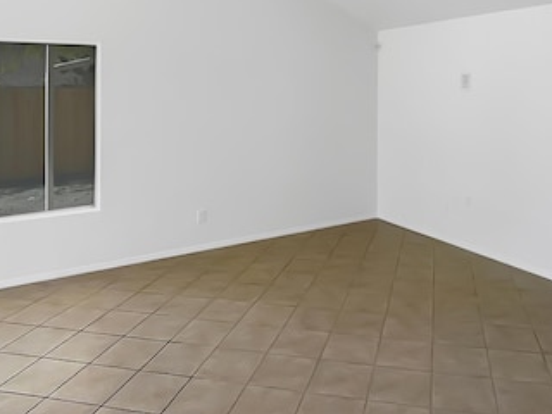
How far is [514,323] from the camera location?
13.0ft

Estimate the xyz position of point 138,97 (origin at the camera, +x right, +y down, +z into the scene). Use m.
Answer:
(-1.16, -0.95, 5.35)

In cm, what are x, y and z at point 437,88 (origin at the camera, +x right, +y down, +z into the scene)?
(162, -119, 598)

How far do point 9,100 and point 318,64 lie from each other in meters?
2.97

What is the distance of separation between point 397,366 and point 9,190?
3.33 meters

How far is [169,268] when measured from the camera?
5415mm

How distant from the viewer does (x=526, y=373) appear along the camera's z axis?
3.29 meters

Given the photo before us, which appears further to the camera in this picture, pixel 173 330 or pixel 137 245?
pixel 137 245

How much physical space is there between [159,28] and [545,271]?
12.6 feet

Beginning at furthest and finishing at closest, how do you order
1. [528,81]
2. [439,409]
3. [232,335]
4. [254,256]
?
[254,256] > [528,81] > [232,335] > [439,409]

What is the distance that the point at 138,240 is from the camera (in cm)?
556

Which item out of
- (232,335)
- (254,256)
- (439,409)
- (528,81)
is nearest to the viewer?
(439,409)

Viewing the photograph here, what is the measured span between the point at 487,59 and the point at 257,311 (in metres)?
3.01

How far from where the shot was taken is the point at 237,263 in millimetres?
5537

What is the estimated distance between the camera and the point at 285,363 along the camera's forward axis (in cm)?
354

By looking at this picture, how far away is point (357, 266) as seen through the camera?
5372 mm

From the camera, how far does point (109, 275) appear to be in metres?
5.26

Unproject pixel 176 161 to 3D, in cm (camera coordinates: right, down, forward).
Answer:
(-87, -42, 564)

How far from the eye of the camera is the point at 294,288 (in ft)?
15.9

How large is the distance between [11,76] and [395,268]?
345 centimetres

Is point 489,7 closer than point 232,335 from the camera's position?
No

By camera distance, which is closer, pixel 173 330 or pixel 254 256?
pixel 173 330

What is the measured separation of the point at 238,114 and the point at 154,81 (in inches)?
35.2
